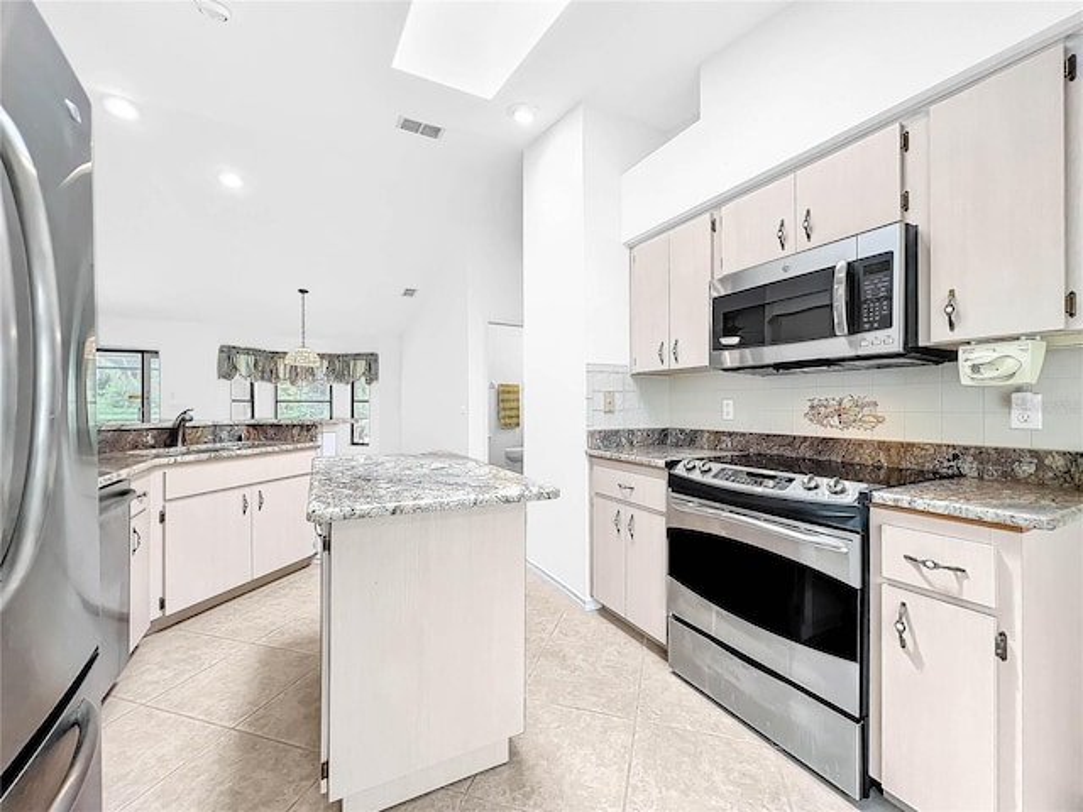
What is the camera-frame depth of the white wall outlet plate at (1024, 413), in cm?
155.9
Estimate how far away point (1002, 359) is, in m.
1.426
